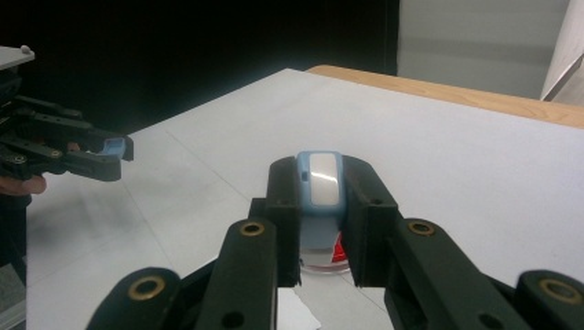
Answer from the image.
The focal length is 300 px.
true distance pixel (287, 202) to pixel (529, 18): 165.6 centimeters
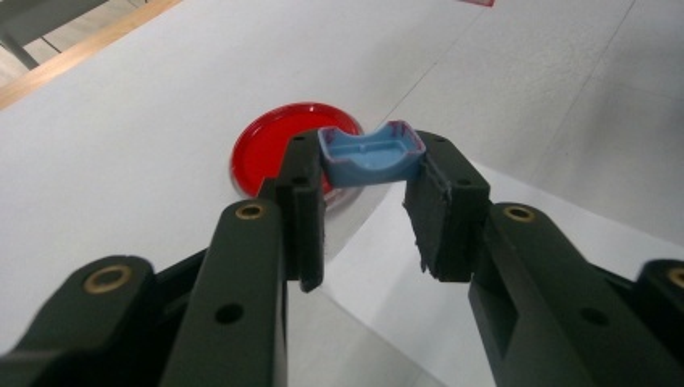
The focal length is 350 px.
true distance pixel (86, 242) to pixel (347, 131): 16.5 centimeters
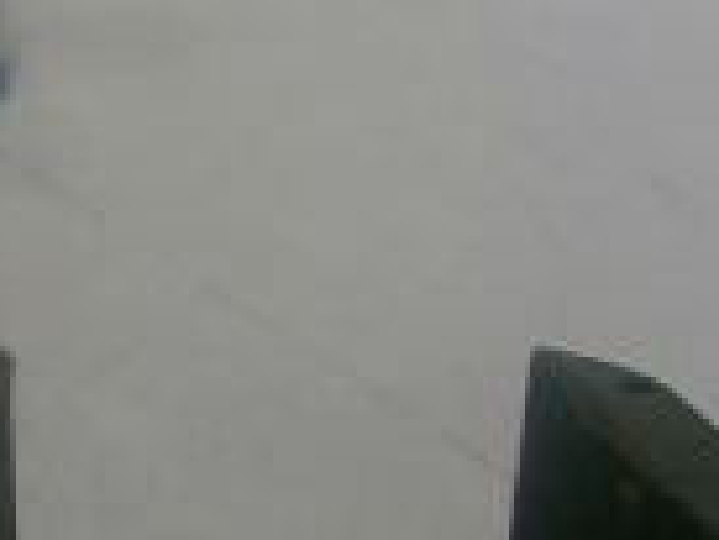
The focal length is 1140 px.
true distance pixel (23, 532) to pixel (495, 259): 10.4 centimeters
